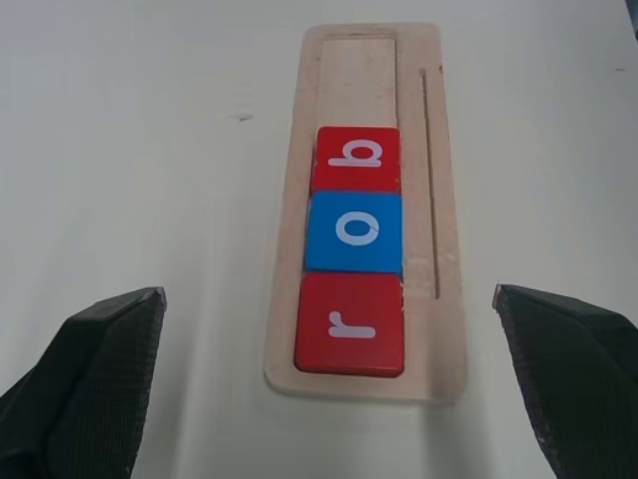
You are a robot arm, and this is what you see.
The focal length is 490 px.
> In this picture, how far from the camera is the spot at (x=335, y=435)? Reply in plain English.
The spot at (x=335, y=435) lies at roughly 13.7 centimeters from the camera.
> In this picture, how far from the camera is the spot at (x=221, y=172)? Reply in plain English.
The spot at (x=221, y=172) lies at roughly 19.1 centimeters from the camera.
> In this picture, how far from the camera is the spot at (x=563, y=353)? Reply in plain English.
The spot at (x=563, y=353) lies at roughly 8.2 centimeters from the camera.
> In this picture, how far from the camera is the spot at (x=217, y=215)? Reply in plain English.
The spot at (x=217, y=215) lies at roughly 18.0 centimeters from the camera.
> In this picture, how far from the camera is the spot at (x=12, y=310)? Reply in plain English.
The spot at (x=12, y=310) lies at roughly 16.3 centimeters from the camera.
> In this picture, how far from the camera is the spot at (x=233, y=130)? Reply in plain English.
The spot at (x=233, y=130) lies at roughly 20.2 centimeters from the camera.
